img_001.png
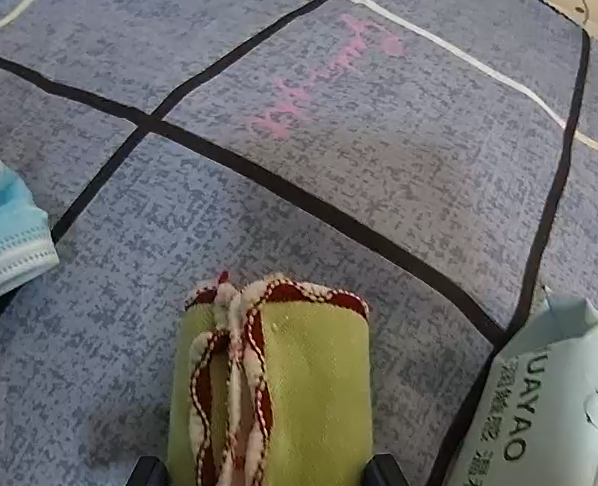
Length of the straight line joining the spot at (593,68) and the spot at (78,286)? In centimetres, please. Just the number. 35.4
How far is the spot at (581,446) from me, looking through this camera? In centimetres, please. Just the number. 8.9
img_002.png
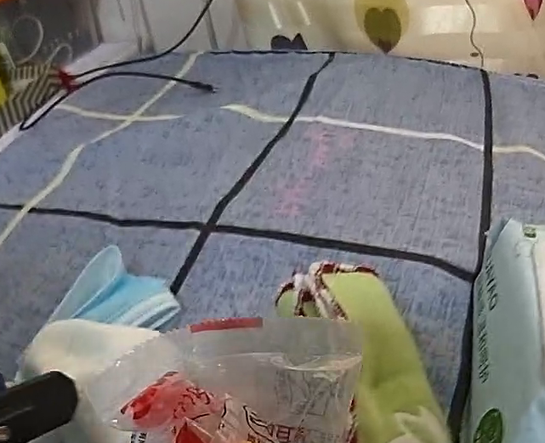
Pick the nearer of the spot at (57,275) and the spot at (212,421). spot at (212,421)
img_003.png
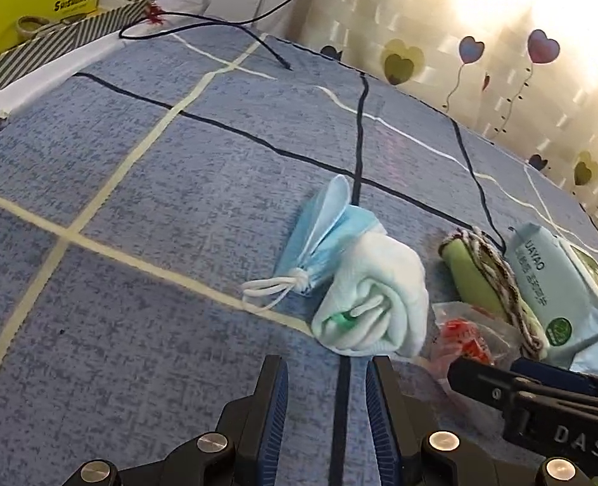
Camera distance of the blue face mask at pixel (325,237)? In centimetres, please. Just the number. 22.2
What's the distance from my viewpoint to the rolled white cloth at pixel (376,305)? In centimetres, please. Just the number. 18.7
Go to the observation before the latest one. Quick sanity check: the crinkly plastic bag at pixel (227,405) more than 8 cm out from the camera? yes
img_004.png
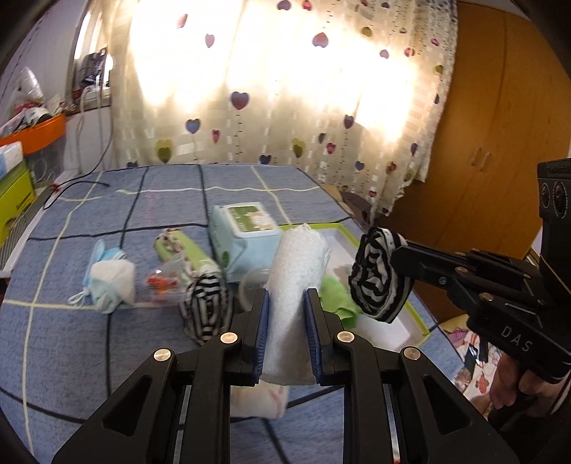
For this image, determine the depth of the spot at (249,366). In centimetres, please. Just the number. 6.9
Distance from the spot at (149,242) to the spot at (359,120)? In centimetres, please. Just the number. 91.5
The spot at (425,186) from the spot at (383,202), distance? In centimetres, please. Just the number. 24.7
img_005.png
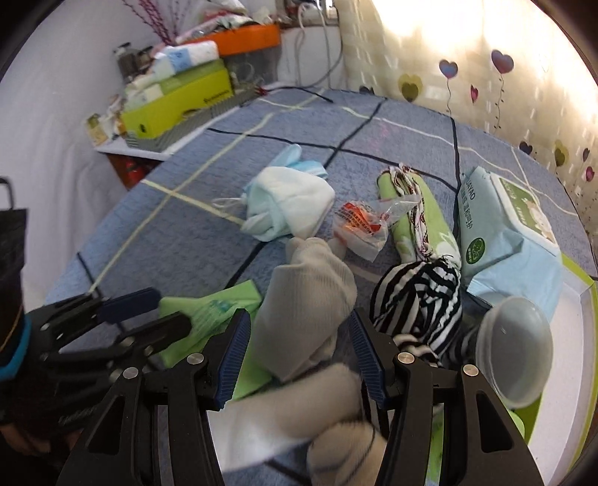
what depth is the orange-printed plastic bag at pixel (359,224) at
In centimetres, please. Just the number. 16.1
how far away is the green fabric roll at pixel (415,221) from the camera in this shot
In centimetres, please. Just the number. 15.8
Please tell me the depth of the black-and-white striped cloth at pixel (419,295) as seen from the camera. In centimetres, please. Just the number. 13.4
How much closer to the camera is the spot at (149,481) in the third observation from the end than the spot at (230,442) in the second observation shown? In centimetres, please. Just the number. 4.7
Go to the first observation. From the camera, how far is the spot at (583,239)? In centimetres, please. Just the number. 19.1
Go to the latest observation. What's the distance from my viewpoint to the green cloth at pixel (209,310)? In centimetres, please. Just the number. 14.9
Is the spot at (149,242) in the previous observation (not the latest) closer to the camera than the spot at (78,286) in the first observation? no
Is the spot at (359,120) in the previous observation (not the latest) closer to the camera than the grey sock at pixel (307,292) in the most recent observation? no
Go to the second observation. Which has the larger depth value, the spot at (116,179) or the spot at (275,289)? spot at (116,179)
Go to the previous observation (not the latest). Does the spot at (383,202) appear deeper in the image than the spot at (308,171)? yes
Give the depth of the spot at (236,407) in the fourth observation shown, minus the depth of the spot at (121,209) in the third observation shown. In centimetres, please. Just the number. -6.3
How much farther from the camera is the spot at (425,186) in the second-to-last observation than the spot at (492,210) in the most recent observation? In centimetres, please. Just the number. 76.9
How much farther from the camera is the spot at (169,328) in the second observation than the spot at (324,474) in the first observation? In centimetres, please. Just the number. 16.4
